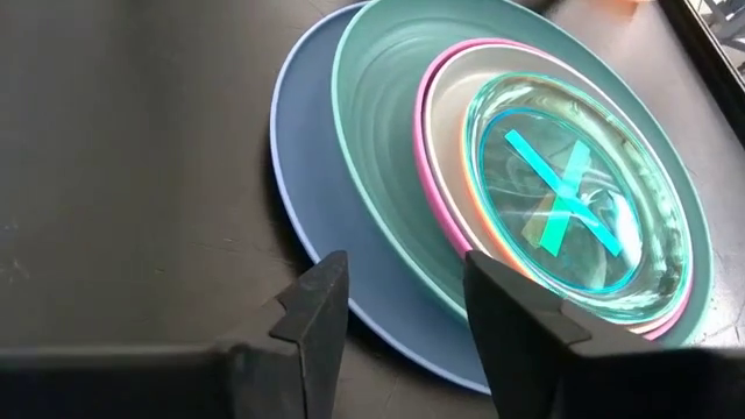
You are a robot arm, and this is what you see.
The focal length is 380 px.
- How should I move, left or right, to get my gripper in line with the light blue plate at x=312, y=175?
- Left
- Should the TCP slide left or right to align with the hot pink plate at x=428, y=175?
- Right
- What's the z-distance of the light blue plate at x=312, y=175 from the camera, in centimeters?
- 19 cm
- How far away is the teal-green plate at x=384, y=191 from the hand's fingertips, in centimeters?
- 8 cm
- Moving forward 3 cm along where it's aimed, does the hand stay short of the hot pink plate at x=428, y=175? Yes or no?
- Yes
